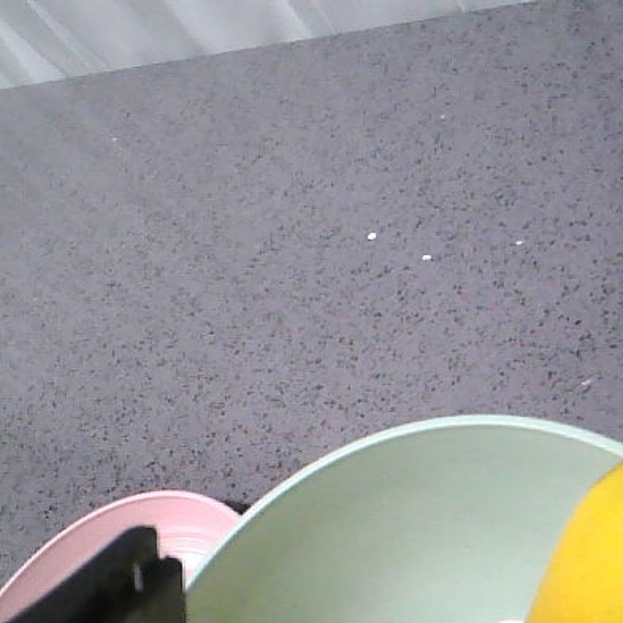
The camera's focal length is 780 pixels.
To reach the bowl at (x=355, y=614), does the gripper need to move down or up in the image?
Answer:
Down
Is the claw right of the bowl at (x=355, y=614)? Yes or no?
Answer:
Yes
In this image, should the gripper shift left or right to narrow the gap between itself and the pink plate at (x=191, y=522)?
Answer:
Left
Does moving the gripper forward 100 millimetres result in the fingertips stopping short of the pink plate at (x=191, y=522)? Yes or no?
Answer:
Yes
